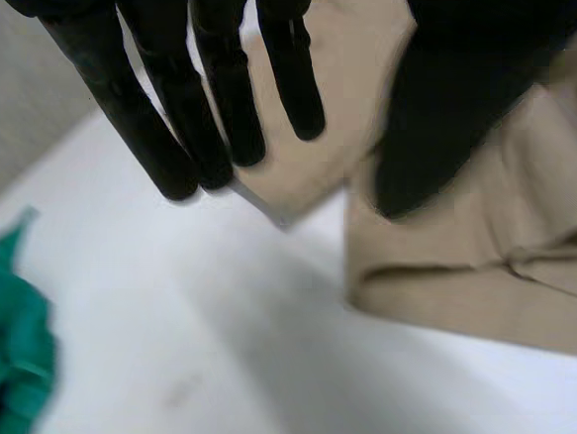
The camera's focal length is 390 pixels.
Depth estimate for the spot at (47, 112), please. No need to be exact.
62 cm or so.

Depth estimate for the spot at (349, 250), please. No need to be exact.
28 cm or so.

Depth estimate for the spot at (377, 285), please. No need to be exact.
26 cm or so.

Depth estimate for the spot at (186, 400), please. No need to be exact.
28 cm or so.

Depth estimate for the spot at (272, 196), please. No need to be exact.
35 cm or so.

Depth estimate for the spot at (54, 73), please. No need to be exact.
61 cm or so.

